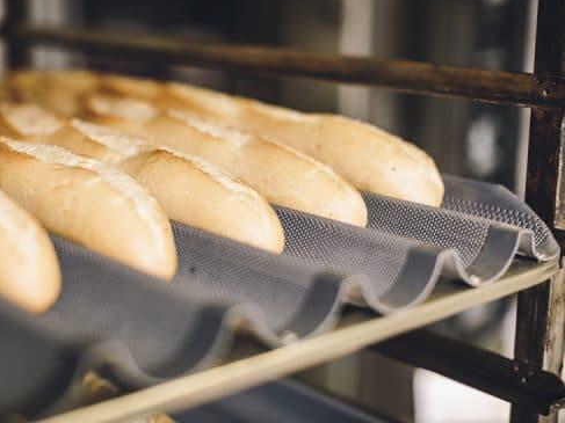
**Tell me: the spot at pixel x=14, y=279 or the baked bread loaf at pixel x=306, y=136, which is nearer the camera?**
spot at pixel x=14, y=279

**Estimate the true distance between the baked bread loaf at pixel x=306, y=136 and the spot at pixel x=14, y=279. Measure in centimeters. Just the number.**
37.1

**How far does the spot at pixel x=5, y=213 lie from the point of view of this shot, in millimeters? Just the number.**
925

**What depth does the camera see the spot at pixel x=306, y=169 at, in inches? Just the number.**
41.3

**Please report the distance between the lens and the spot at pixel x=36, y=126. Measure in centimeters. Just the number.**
119.5

